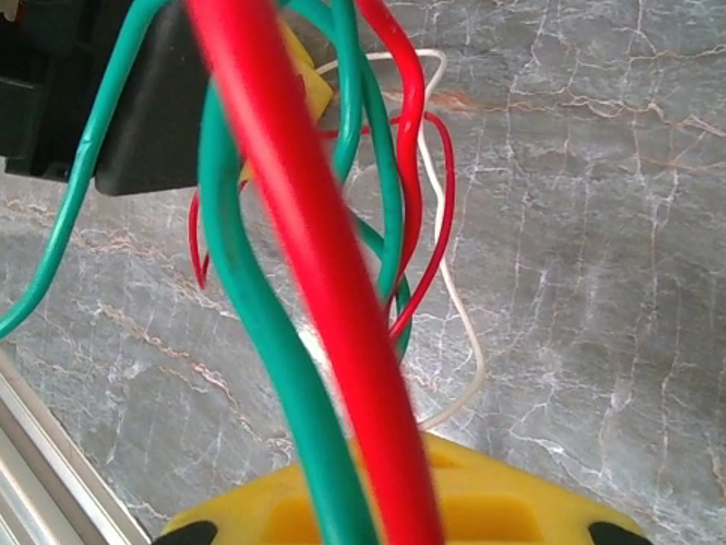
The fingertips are 73 mm off the work surface.
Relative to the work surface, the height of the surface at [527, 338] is 0 mm.
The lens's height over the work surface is 159 mm.
